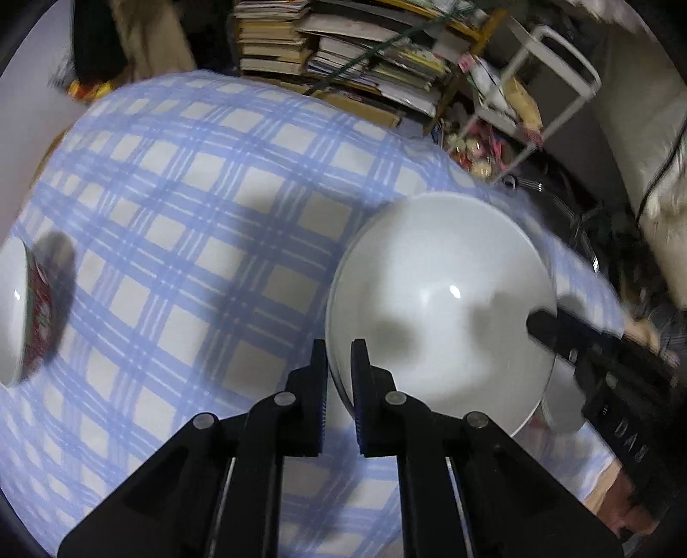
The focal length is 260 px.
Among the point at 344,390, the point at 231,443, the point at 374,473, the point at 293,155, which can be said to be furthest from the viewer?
the point at 293,155

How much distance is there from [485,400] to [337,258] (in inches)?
5.10

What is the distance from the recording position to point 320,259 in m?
0.163

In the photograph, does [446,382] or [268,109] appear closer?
[446,382]

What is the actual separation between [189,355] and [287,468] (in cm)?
9.1

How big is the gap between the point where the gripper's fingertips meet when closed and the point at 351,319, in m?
0.017

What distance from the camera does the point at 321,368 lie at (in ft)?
0.317

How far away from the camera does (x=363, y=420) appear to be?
0.072m

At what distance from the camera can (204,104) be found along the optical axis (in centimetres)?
18.4

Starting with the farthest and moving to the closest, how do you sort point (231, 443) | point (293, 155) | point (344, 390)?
point (293, 155) → point (344, 390) → point (231, 443)

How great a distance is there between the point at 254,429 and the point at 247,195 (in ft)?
0.492

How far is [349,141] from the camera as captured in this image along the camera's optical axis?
0.641ft

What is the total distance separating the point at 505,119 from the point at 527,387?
24.57 inches

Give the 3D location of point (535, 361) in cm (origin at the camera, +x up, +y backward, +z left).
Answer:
(-4.9, -12.1, -11.6)

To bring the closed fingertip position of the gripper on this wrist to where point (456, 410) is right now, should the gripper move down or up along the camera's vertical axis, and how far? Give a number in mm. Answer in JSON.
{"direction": "down", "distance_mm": 44}

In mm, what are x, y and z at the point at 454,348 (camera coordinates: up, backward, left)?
(-45, -159, -75)

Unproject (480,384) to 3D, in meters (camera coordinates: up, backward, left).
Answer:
(-0.067, -0.141, -0.089)

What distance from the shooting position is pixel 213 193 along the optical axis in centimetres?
16.5

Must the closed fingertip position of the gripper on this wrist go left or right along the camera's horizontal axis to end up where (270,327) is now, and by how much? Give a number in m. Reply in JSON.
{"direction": "left", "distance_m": 0.040}

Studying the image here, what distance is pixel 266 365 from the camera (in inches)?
5.52

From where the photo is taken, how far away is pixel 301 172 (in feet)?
0.583

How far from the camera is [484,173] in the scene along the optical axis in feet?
2.273

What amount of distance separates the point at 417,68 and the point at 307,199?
715 millimetres

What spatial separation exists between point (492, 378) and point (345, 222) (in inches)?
5.54

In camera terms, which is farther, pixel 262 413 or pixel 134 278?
pixel 134 278

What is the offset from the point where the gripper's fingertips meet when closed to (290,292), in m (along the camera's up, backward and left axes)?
(0.027, -0.024, 0.029)

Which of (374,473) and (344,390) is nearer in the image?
(344,390)
